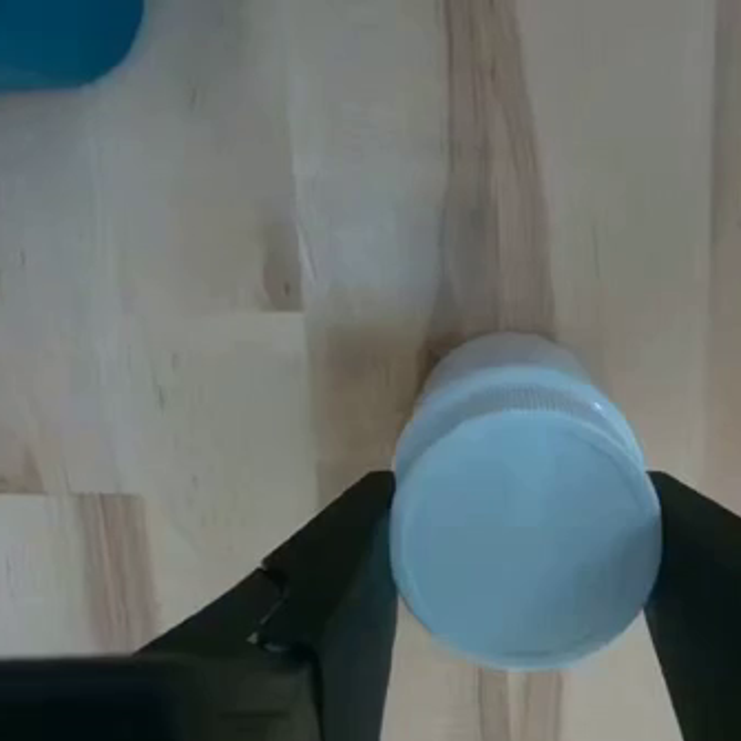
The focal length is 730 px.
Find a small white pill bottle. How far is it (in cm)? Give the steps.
Position in the image: (523, 527)
Edge pixels: (394, 501), (658, 501)
Apparent size = 658 − 394 = 264 px
True size ≈ 3.3 cm
Depth = focal length × true size ÷ apparent size = 730 × 3.3 ÷ 264 = 9.1 cm
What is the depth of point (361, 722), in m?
0.081
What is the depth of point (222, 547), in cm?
17.8
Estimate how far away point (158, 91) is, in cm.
16.0
